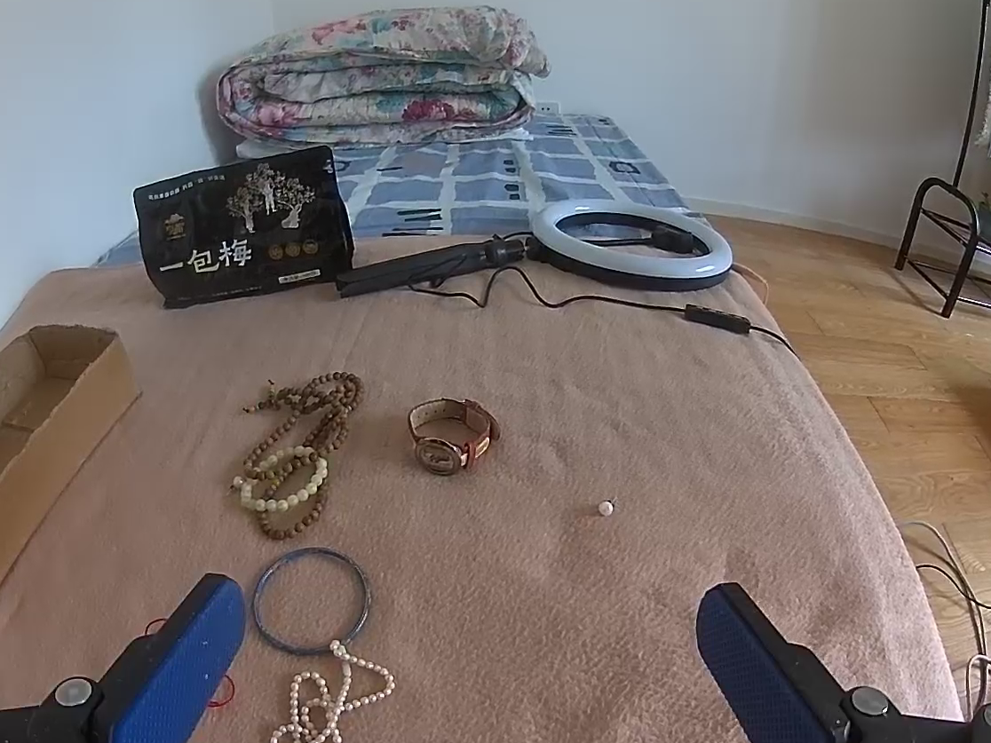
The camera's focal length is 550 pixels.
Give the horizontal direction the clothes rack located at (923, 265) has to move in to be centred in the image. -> left
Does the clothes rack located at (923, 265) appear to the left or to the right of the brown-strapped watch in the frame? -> right
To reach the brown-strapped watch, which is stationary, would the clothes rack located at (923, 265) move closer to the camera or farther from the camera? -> closer
